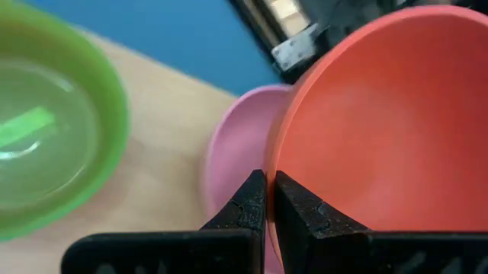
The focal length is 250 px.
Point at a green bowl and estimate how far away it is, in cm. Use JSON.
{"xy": [65, 124], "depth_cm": 15.7}
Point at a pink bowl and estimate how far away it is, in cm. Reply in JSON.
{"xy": [238, 143], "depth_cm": 23.9}
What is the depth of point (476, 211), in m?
0.140
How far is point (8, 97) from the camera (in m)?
0.145
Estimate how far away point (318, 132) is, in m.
0.132
